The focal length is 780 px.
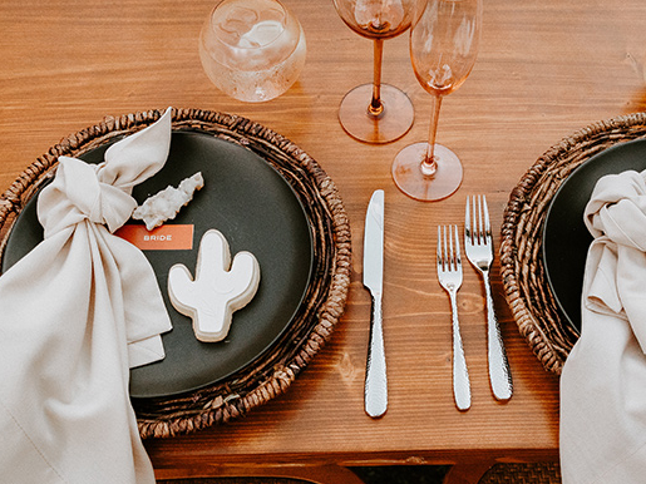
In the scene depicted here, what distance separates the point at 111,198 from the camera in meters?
0.81

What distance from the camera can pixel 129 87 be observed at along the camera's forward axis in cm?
101

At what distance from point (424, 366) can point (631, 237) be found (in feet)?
0.80

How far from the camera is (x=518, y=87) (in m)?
0.98

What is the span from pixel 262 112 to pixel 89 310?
1.12ft

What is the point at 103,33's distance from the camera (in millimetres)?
1056

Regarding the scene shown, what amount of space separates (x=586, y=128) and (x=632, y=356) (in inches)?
11.5

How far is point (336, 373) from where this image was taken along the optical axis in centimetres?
80

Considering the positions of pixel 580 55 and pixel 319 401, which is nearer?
pixel 319 401

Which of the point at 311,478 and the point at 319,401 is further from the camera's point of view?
the point at 311,478

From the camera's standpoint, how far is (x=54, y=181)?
82cm

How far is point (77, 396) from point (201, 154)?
0.30 meters

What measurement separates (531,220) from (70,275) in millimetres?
471

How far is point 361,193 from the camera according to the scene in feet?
2.99

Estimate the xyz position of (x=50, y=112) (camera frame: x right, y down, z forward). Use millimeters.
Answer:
(-336, -160, 996)

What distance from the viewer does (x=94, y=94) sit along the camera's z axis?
1006 millimetres

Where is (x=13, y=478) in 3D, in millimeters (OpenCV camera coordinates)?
(-272, 209, 703)

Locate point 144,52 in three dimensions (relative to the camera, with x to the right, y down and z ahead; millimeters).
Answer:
(-230, -246, 1037)

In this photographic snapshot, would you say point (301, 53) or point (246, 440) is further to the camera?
point (301, 53)

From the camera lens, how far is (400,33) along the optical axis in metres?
0.86

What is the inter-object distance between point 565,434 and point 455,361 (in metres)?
0.13
